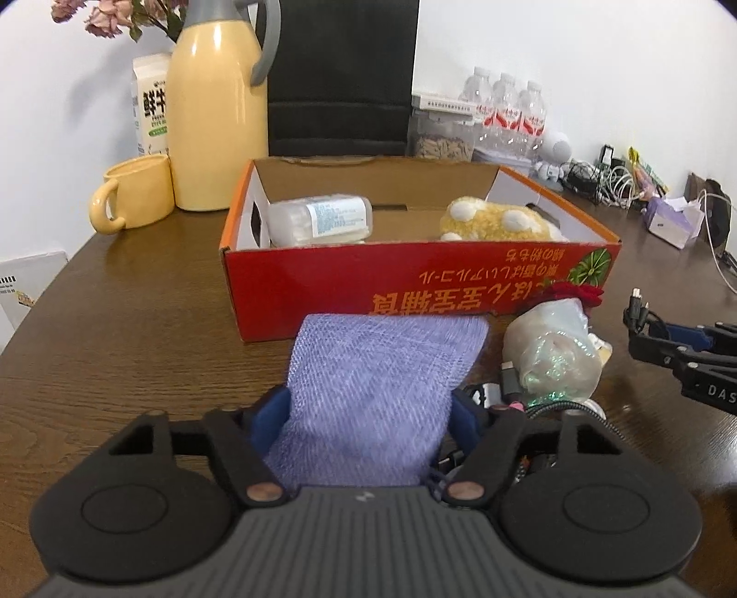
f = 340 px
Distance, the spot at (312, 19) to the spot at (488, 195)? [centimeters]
38.5 cm
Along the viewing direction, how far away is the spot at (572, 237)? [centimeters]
30.6 cm
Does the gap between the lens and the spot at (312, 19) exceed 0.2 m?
yes
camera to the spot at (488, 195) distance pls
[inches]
17.4 in
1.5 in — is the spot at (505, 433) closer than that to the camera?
no
